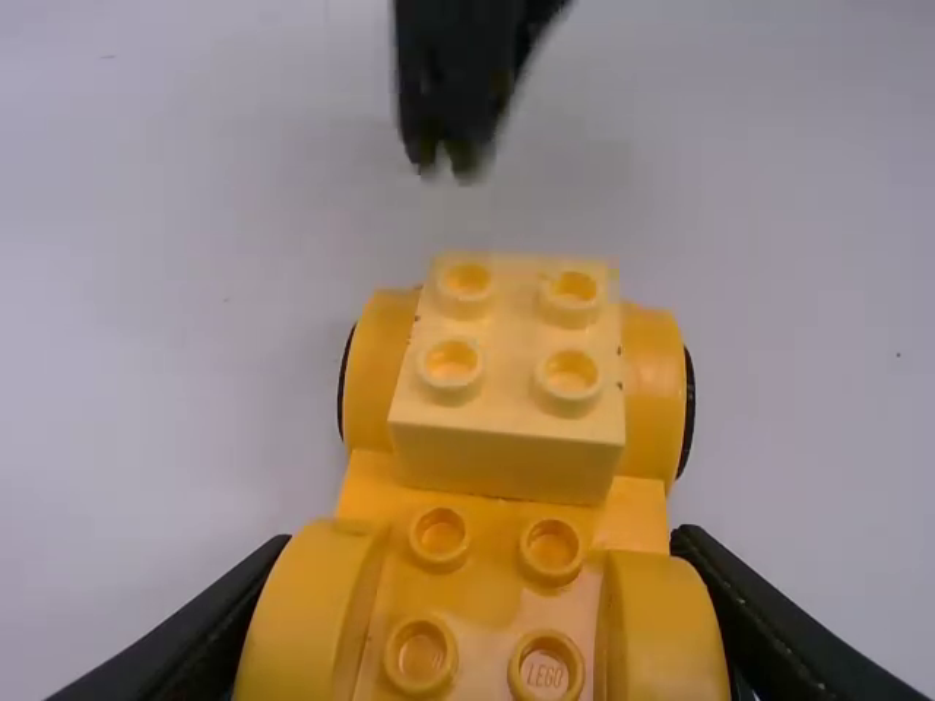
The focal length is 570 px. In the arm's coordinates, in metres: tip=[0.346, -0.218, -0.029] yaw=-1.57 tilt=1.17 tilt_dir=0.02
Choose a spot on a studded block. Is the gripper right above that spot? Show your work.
Studded block: pixel (506, 459)
Going straight down, the gripper lands at: (482, 562)
Gap right in the image ≈ 0.005 m
Gap up in the image ≈ 0.007 m
Image right, in the arm's axes = (cos(yaw), sin(yaw)) = (cos(-1.57), sin(-1.57)) = (0.001, -1.000)
Image up, in the arm's axes = (-sin(yaw), cos(yaw)) = (1.000, 0.001)
Move = gap right * image right + gap up * image up = 0.005 * (0.001, -1.000) + 0.007 * (1.000, 0.001) = (0.007, -0.005) m
Goal = tip + move = (0.346, -0.218) + (0.007, -0.005) = (0.353, -0.223) m
Length of the move = sqrt(0.007^2 + (-0.005)^2) = 0.009 m
Lined up (within 0.02 m)? 0.009 < 0.02, so yes
